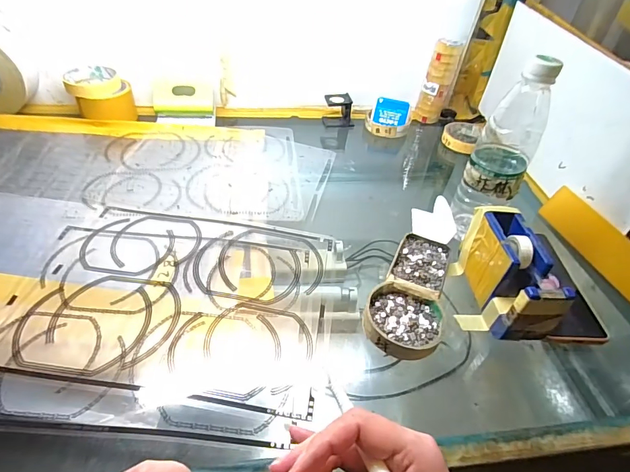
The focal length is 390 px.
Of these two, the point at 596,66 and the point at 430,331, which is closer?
the point at 430,331

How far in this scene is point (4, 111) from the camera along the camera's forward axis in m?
0.649

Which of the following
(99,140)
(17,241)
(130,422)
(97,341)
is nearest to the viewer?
(130,422)

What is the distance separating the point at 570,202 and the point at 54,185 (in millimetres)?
715

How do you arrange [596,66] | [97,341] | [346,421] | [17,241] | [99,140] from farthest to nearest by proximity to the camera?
[99,140] → [596,66] → [17,241] → [97,341] → [346,421]

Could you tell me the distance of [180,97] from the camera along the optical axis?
0.670 metres

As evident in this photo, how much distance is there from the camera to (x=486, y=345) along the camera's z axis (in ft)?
1.986

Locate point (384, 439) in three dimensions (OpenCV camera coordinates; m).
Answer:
(0.037, 0.108, 0.209)

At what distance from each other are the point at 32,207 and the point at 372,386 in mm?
504

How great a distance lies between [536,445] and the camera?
13.55 inches

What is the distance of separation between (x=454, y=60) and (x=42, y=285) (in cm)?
72.0

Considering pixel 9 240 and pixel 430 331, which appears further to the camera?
pixel 9 240

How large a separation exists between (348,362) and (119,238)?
1.135ft

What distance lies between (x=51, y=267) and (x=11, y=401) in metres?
0.149

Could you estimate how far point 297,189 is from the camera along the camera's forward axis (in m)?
0.558

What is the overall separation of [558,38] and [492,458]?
0.611 metres

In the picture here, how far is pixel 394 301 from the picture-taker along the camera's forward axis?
428 millimetres

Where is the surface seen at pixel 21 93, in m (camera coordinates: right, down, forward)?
(-0.482, -0.234, 0.635)

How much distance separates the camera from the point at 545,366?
1.954ft

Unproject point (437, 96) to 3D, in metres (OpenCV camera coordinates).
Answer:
(0.235, -0.270, 0.757)

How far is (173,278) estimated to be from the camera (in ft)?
1.374

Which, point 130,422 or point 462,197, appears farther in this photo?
point 462,197

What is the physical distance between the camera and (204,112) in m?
0.690
